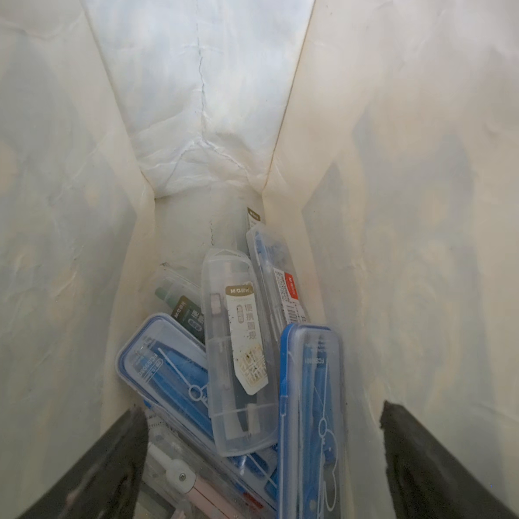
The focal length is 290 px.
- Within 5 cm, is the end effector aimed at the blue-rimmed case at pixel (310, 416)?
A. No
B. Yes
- A.
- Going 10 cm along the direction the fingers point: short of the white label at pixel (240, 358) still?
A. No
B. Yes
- A.
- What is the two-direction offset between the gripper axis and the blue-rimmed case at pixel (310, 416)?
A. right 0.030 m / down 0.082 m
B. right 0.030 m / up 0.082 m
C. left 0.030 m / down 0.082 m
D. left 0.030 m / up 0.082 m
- A.
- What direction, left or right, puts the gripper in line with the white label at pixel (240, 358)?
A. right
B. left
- B.
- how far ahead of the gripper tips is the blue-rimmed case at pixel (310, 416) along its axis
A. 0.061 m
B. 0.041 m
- A.
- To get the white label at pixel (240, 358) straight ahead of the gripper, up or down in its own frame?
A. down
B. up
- A.
